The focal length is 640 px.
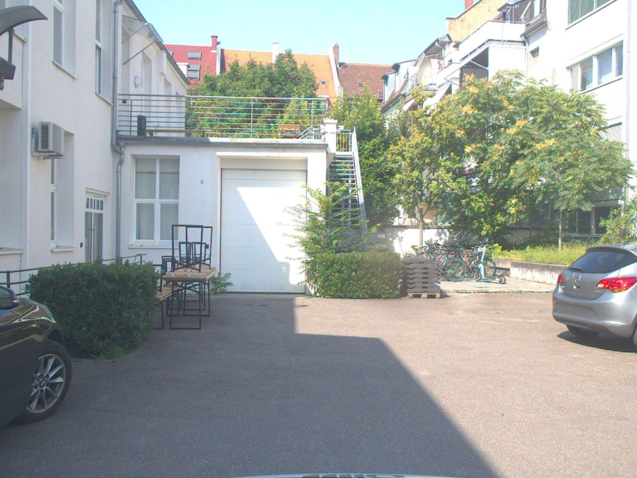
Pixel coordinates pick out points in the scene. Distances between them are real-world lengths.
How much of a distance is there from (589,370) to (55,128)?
385 inches

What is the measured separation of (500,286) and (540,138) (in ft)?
25.0

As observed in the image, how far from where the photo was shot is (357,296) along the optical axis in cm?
1576

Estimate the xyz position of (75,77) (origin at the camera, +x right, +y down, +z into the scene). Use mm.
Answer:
(-5305, -3352, 13997)

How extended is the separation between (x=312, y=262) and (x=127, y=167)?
5.59m

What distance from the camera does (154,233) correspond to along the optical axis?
58.7ft

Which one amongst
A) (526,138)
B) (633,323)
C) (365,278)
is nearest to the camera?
(633,323)

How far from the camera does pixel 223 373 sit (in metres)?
6.94

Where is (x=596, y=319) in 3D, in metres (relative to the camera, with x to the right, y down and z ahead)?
(3.82, 1.05, 8.83)

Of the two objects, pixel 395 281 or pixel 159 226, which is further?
pixel 159 226

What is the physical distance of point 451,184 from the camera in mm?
23864

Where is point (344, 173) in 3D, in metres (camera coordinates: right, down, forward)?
(1.15, -2.78, 28.53)

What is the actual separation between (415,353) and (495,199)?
17816 mm

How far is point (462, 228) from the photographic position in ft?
86.5

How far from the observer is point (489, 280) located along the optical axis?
2059 centimetres

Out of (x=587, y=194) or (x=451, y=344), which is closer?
(x=451, y=344)

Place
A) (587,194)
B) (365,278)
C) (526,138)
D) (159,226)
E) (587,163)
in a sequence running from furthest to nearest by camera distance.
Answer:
(587,194) > (526,138) > (587,163) > (159,226) > (365,278)

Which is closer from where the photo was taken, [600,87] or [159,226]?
[159,226]

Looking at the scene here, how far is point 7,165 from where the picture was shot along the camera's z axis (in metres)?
11.4

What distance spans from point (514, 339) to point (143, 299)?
17.8 feet

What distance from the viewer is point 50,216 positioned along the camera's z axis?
12764 mm

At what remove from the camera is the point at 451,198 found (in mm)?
27890

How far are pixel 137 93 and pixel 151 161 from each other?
335cm
